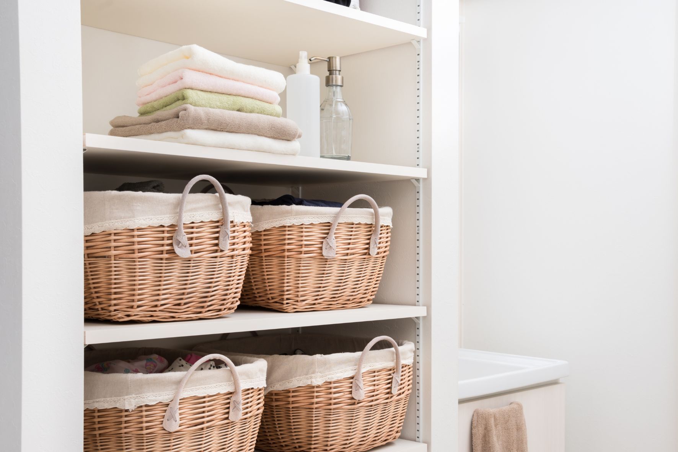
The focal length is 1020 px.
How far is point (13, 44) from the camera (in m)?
1.516
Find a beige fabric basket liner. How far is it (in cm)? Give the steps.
Pixel: (315, 360)
Edge pixels: (196, 350), (412, 358)
Size in pixels = √((412 - 196)² + (358 - 350)²) = 216 px
Physical size ≈ 41.6 cm
Distance from the camera = focal length · physical size / size in pixels = 1020 · 41.6 / 216 = 196.4 cm
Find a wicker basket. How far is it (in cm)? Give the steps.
Pixel: (167, 260)
Edge pixels: (85, 281), (250, 239)
Size in pixels = √((250 - 85)² + (281 - 239)²) = 170 px
Physical size ≈ 28.2 cm
Distance from the camera = focal length · physical size / size in pixels = 1020 · 28.2 / 170 = 169.2 cm
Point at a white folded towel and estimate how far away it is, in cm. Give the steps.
Pixel: (228, 141)
Edge pixels: (134, 137), (300, 148)
Size in pixels = √((300 - 134)² + (148 - 137)²) = 166 px
Physical size ≈ 28.7 cm
Distance from the camera = focal length · physical size / size in pixels = 1020 · 28.7 / 166 = 176.3 cm
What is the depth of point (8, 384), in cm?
149.9
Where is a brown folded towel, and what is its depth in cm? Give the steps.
Pixel: (205, 122)
Edge pixels: (110, 122), (298, 128)
Size in pixels = √((298 - 110)² + (128 - 122)²) = 188 px
Physical size ≈ 32.7 cm
Distance from the camera = focal length · physical size / size in pixels = 1020 · 32.7 / 188 = 177.4 cm
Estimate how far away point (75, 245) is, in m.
1.563
